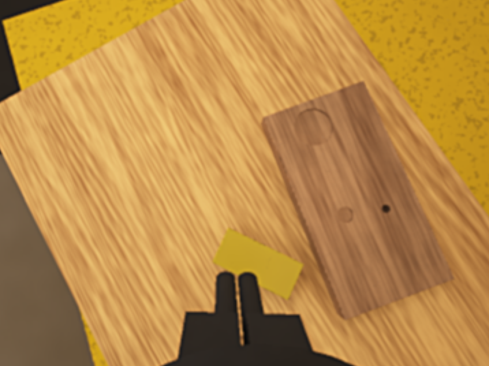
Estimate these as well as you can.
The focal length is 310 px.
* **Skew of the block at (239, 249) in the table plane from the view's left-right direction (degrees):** 25 degrees
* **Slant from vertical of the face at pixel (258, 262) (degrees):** 90 degrees
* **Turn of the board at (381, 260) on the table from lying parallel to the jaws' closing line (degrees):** 69 degrees
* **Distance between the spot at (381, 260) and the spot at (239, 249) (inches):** 5 inches
